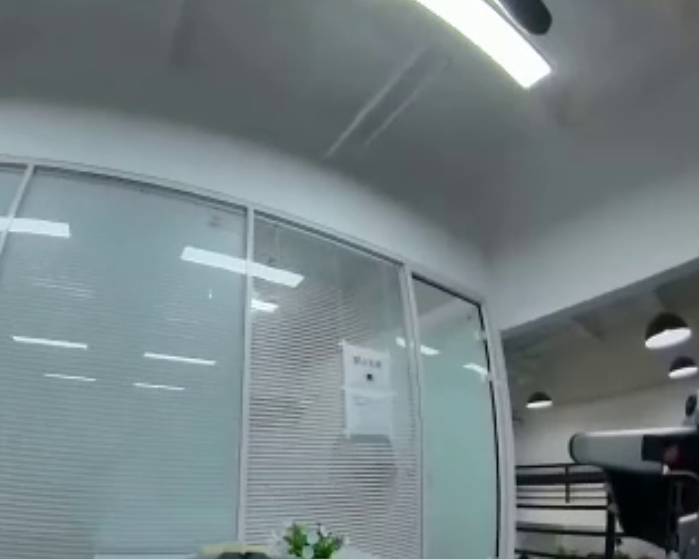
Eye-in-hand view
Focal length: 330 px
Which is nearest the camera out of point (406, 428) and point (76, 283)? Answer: point (76, 283)
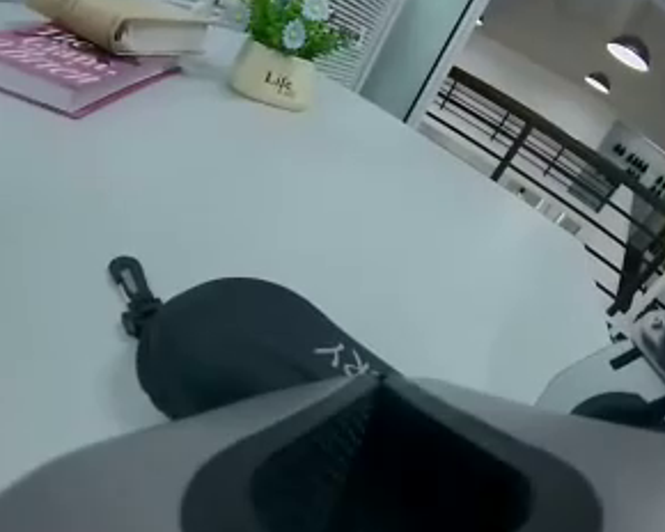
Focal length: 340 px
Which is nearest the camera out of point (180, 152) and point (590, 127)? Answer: point (180, 152)
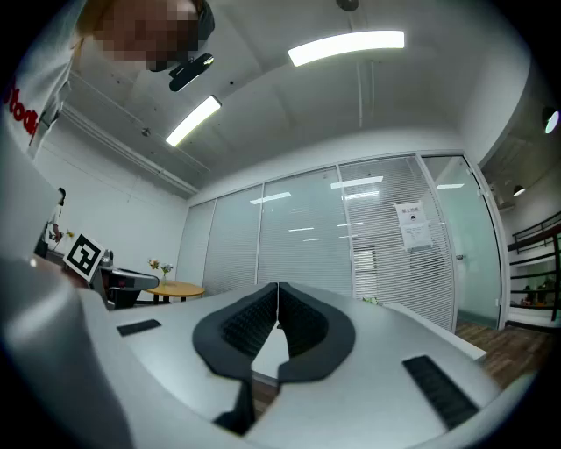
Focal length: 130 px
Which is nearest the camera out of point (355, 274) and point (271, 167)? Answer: point (355, 274)
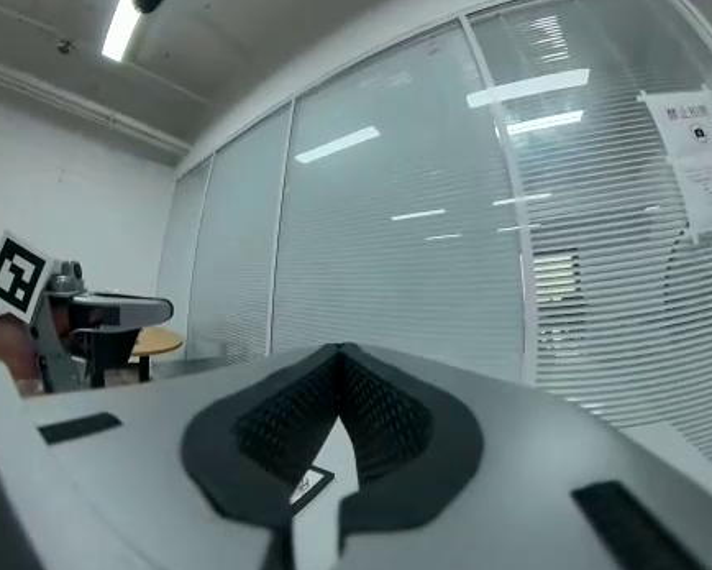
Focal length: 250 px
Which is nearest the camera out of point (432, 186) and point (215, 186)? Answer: point (432, 186)
